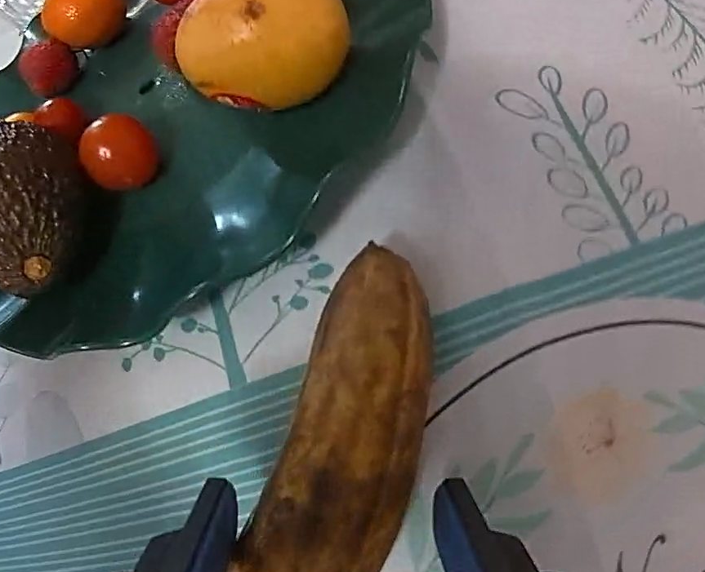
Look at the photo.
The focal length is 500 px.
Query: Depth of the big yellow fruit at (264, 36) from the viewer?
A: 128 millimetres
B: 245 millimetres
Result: A
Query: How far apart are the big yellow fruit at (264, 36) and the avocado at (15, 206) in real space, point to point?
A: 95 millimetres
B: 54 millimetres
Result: A
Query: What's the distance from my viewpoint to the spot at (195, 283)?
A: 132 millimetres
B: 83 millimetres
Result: A
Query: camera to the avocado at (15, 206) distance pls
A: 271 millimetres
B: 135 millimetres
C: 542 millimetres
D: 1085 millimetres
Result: B
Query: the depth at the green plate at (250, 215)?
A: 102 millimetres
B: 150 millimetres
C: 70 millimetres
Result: B
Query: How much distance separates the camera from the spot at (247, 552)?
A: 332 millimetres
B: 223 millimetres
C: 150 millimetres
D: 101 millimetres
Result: D
